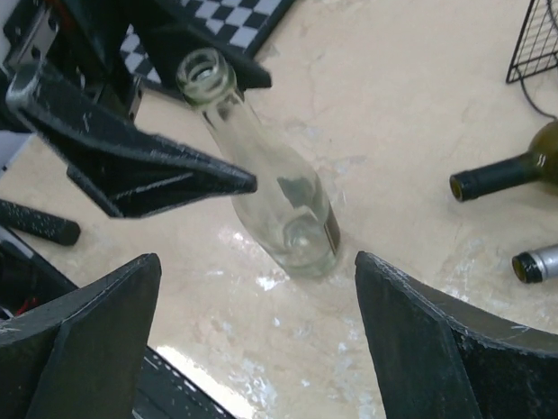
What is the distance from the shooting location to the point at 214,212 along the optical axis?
1.732 ft

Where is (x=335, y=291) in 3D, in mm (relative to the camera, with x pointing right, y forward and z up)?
(63, 442, -92)

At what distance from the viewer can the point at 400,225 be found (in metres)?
0.454

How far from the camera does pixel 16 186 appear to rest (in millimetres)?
659

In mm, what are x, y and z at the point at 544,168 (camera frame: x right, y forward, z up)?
(247, 374, 38)

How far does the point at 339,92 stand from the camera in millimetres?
553

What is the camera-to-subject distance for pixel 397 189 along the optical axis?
1.548 ft

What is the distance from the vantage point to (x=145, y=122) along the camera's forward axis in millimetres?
633

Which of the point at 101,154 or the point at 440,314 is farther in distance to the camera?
the point at 101,154

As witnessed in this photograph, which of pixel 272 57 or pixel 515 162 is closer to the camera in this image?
pixel 515 162

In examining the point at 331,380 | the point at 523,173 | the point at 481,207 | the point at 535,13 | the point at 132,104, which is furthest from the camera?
the point at 535,13

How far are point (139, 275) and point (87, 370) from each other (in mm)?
39

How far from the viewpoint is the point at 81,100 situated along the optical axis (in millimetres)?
164

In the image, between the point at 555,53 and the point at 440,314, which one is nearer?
the point at 440,314

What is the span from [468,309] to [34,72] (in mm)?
168

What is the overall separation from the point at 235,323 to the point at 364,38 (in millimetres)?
440

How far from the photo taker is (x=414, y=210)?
456mm

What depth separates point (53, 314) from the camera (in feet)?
0.273

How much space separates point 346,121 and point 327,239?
0.220m

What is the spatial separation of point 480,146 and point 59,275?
587 millimetres

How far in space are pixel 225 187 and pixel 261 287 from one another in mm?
276

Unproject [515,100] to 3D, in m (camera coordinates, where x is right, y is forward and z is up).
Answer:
(0.281, 0.478, 0.130)

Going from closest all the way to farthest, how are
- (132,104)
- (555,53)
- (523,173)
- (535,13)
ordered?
1. (132,104)
2. (523,173)
3. (555,53)
4. (535,13)
